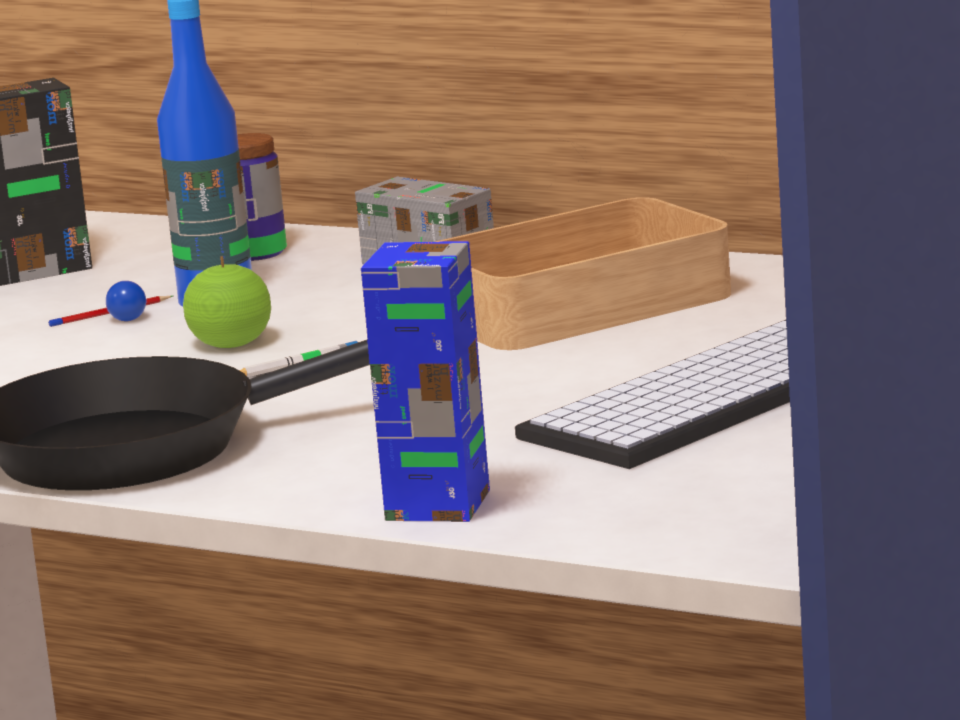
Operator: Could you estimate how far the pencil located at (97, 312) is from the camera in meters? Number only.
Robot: 2.85
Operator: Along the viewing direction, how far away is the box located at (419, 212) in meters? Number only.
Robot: 2.88
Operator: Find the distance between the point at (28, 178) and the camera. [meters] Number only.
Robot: 2.97
